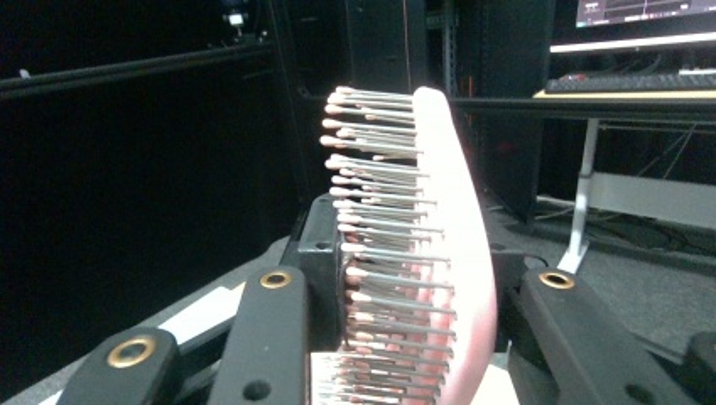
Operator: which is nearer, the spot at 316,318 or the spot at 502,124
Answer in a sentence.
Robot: The spot at 316,318 is closest.
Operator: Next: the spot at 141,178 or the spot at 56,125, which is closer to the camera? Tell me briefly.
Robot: Looks like the spot at 56,125.
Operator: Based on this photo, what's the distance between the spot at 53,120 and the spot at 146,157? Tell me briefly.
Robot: Roughly 24.4 centimeters in a straight line.
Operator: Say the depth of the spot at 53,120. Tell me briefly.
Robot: Maybe 97.3 centimeters.
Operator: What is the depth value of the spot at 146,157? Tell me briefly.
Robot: Around 115.3 centimeters.
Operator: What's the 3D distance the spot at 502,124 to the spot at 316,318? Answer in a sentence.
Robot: It comes to 177.6 centimeters.
